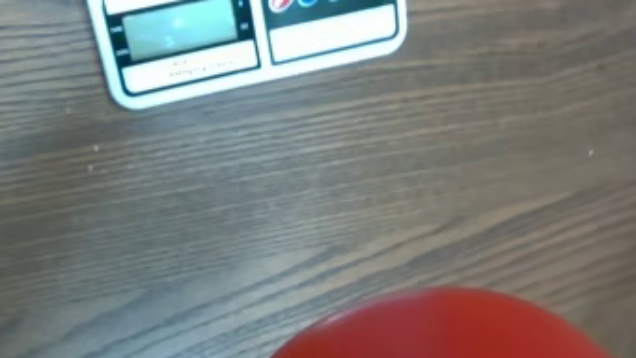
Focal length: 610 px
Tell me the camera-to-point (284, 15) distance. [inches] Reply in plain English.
Point (284, 15) is at a depth of 12 inches.
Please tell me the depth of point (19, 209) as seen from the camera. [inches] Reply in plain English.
Point (19, 209) appears at a camera distance of 11 inches.
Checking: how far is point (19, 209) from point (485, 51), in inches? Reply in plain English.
A straight line from point (19, 209) to point (485, 51) would be 10 inches long.
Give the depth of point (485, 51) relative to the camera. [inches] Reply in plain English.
Point (485, 51) sits 14 inches from the camera.
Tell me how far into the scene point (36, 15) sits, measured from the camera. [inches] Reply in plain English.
From the viewpoint of this photo, point (36, 15) is 11 inches away.
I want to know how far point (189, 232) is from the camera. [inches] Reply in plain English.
The distance from the camera to point (189, 232) is 13 inches.
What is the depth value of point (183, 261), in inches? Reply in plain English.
From the lens, point (183, 261) is about 13 inches away.
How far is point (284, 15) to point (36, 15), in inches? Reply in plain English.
The distance separating point (284, 15) and point (36, 15) is roughly 5 inches.
